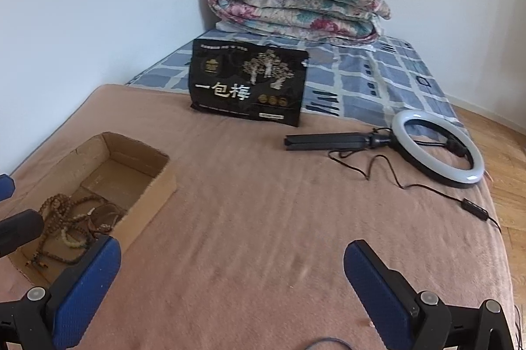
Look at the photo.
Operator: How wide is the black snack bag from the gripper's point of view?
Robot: 148 millimeters
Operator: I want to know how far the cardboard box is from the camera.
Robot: 443 millimeters
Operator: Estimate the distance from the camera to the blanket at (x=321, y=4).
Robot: 886 millimeters
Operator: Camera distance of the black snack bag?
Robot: 517 millimeters
